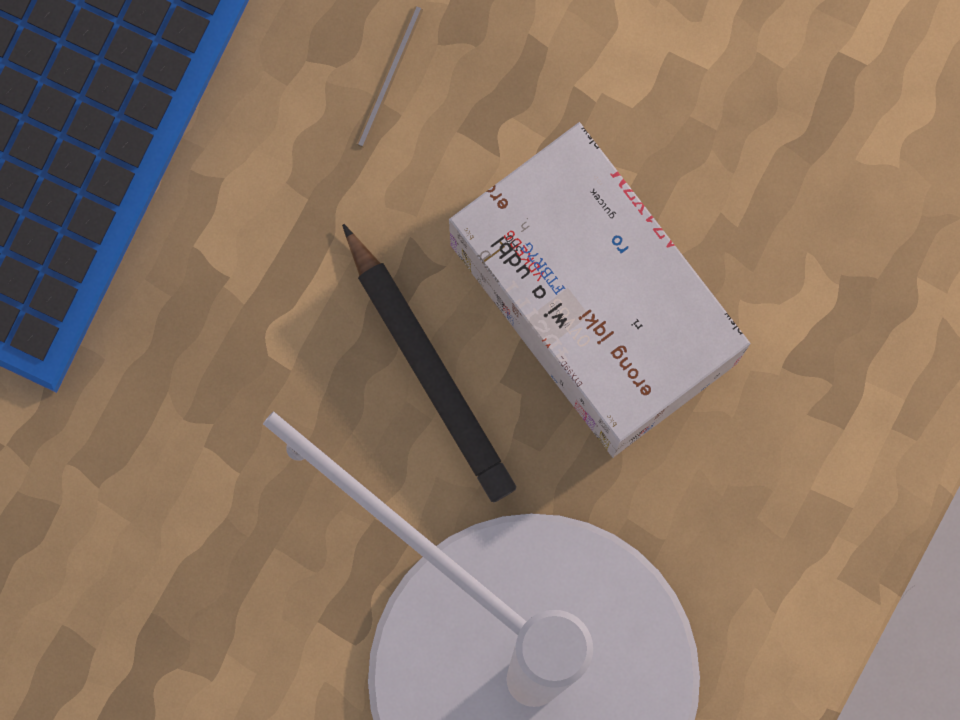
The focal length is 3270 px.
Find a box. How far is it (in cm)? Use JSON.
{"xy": [596, 289], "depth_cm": 137.8}
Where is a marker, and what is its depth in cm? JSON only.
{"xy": [431, 371], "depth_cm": 143.6}
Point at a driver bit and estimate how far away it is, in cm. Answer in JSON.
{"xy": [389, 76], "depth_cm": 146.1}
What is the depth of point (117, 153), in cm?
144.4
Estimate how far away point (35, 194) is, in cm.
144.4
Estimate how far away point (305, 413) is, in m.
1.45
